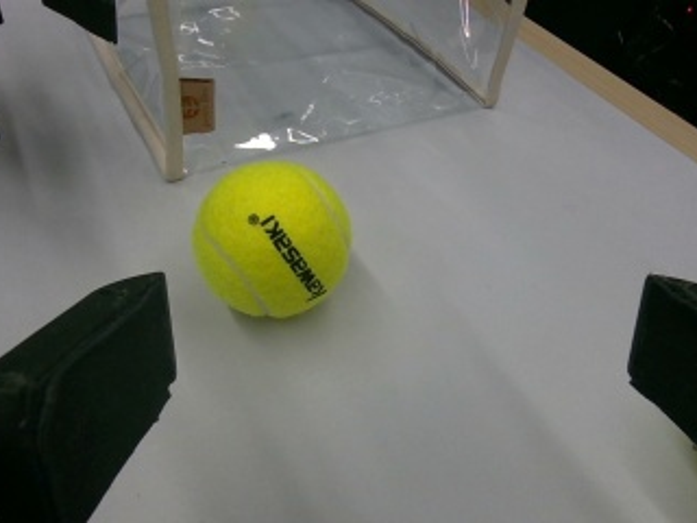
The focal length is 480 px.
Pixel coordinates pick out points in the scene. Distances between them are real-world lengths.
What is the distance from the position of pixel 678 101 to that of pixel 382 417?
2.041 m

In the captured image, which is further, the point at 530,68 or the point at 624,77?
the point at 624,77

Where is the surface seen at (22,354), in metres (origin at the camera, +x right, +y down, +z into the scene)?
(-0.041, 0.012, 0.061)

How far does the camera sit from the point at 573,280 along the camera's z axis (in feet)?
0.863

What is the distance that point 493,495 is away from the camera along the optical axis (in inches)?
7.25

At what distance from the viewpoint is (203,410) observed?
192 mm

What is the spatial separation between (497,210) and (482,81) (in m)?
0.124

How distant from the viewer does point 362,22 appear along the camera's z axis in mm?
431

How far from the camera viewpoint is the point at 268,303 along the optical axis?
0.617 feet

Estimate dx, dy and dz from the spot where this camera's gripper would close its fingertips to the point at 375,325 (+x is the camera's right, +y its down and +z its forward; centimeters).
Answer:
(0.1, 2.4, 11.5)

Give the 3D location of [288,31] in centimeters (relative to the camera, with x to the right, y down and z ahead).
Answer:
(-5.1, -19.6, 40.2)

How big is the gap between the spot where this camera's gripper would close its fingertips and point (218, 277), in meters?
0.096

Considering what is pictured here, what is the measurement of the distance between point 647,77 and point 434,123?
182.7 cm

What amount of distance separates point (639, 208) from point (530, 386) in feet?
0.569

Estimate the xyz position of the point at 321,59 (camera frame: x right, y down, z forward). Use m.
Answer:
(-0.022, -0.162, 0.380)

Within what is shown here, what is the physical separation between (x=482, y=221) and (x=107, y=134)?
232 mm

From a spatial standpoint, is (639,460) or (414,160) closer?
(639,460)

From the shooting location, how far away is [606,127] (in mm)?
371

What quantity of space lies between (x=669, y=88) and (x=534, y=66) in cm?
176.1

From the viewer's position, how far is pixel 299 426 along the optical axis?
19.3cm

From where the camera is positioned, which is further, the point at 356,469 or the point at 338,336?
the point at 338,336

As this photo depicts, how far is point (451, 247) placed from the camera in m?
0.266

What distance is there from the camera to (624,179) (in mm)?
330

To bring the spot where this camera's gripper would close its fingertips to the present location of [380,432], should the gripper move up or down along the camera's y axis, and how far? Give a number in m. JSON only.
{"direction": "down", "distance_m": 0.064}

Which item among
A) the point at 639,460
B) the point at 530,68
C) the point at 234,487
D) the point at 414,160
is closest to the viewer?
the point at 234,487

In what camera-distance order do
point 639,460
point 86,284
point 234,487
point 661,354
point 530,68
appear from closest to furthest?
point 661,354, point 234,487, point 639,460, point 86,284, point 530,68

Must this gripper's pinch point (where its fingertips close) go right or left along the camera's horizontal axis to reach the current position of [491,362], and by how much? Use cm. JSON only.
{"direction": "right", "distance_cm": 5.6}
